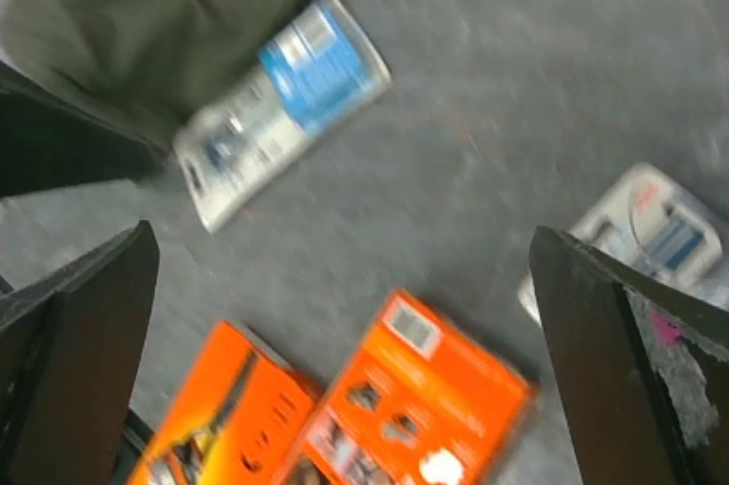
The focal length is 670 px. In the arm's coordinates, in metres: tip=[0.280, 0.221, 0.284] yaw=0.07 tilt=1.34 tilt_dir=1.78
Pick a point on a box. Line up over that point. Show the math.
Box: at (238, 415)
Where the gripper would land: (607, 370)
Offset right in the picture ≈ -0.236 m
Offset up in the picture ≈ -0.016 m
Picture right, in the arm's axes = (cos(yaw), sin(yaw)) = (cos(0.07), sin(0.07)) = (0.998, 0.070)
Picture up, in the arm's axes = (-sin(yaw), cos(yaw)) = (-0.070, 0.998)
Move = offset right · picture right + offset up · picture up = -0.236 · (0.998, 0.070) + (-0.016) · (-0.070, 0.998) = (-0.234, -0.032) m
New position = tip + move = (0.280, 0.221) + (-0.234, -0.032) = (0.046, 0.189) m
Distance to move = √((-0.234)² + (-0.032)²) = 0.236 m
Lined up already (within 0.02 m)? 0.236 ≥ 0.02, so no
